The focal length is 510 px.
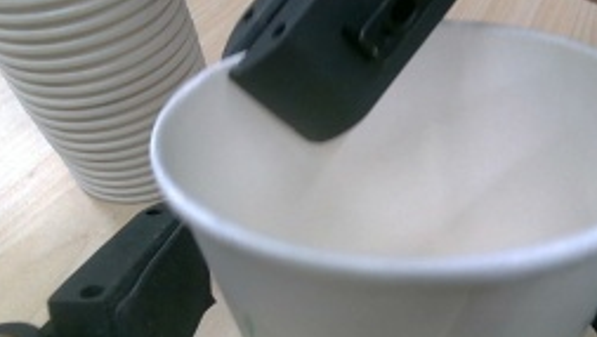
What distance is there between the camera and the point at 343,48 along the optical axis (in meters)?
0.08

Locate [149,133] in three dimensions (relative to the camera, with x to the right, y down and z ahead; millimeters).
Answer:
(-57, -14, 206)

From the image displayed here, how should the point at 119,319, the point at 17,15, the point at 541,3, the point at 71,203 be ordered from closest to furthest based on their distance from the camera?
the point at 119,319 < the point at 17,15 < the point at 71,203 < the point at 541,3

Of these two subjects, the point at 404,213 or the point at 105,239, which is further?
the point at 105,239

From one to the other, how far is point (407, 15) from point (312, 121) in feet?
0.08

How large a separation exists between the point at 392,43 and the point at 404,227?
0.03m

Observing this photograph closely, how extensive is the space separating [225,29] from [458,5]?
143mm

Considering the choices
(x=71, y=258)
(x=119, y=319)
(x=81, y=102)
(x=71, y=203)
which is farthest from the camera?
(x=71, y=203)

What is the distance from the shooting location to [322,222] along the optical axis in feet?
0.31

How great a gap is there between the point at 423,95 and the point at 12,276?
187 mm

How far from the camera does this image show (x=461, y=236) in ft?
0.31

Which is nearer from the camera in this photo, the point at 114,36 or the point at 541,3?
the point at 114,36

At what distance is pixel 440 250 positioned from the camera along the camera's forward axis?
95mm

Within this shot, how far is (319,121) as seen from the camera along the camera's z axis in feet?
0.30

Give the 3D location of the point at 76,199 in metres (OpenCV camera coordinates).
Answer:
(-0.097, 0.014, 0.234)

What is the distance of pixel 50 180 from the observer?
245 millimetres

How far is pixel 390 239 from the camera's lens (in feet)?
0.32

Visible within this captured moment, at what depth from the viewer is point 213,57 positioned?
29.8cm

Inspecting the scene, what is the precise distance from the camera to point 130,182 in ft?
0.72

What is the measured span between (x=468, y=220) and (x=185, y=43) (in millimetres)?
145

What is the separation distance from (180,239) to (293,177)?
22 mm

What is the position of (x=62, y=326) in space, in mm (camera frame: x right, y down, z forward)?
(-30, 20, 66)

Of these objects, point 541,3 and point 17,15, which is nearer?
point 17,15
